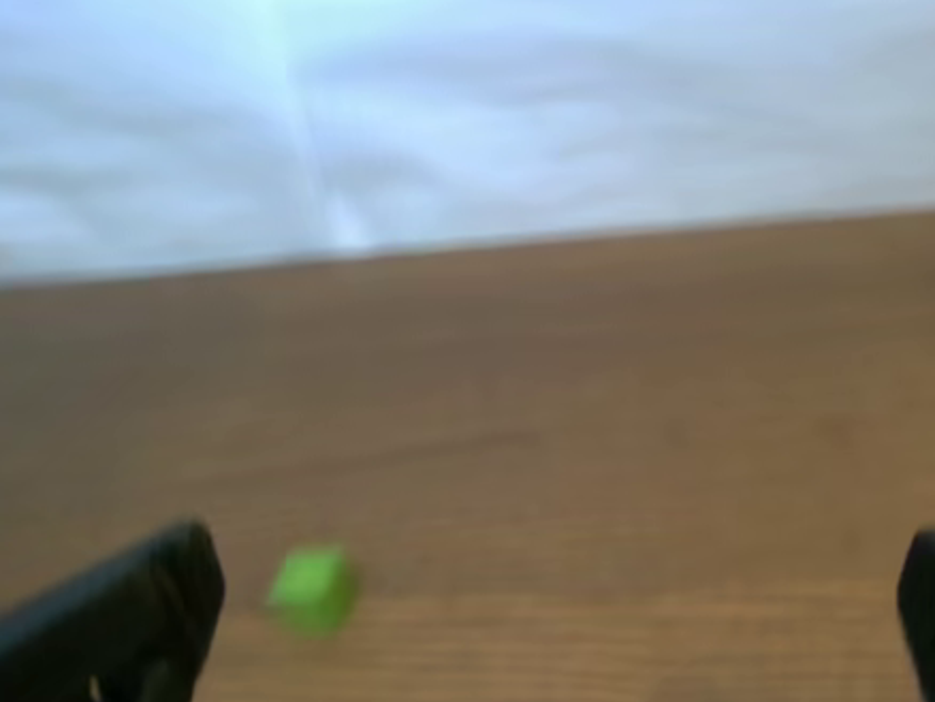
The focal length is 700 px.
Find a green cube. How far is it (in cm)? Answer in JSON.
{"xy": [314, 585], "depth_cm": 31.6}
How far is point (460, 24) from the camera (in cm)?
54.6
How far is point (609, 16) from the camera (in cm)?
54.1
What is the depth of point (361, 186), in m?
0.62
